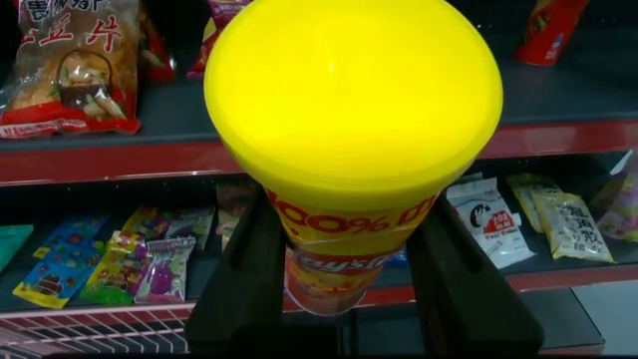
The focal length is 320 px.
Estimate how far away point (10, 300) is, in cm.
71.3
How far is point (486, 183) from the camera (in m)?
0.82
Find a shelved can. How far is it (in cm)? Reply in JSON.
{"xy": [554, 31], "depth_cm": 49.1}
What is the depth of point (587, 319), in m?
1.08
